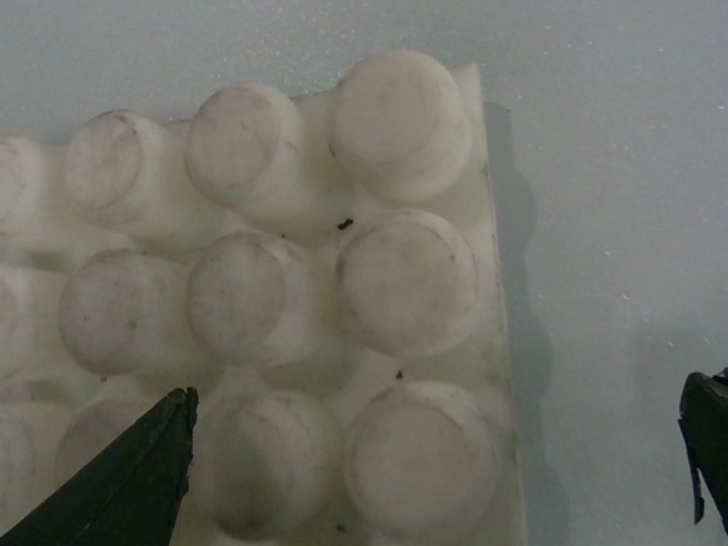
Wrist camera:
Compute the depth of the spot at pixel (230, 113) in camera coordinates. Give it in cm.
approx. 11.9 centimeters
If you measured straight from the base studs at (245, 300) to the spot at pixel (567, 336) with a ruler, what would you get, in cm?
approx. 7.2 centimeters
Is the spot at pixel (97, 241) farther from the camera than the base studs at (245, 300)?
yes
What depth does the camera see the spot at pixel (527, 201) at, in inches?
approx. 5.5 inches
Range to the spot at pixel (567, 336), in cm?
approx. 13.4 centimeters
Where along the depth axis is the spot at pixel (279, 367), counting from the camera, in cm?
approx. 12.2 centimeters
